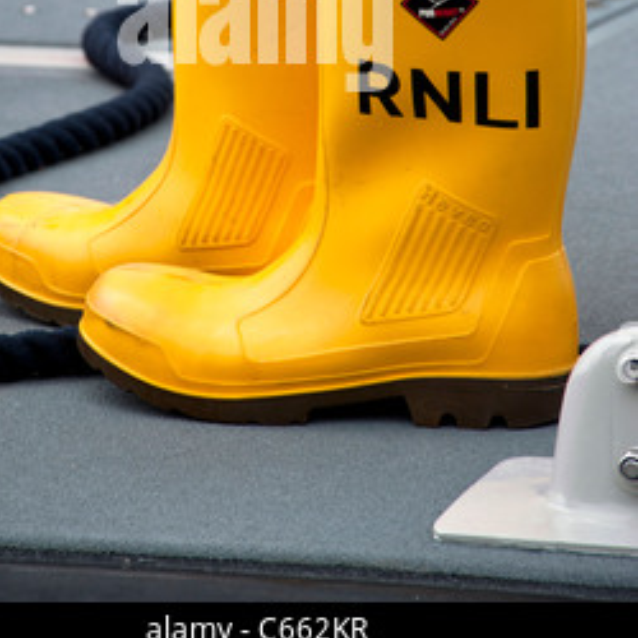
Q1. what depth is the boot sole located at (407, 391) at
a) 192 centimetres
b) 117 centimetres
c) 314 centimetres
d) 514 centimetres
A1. a

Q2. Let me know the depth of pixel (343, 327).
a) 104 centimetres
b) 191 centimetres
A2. b

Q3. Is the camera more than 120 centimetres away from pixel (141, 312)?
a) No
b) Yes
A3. b

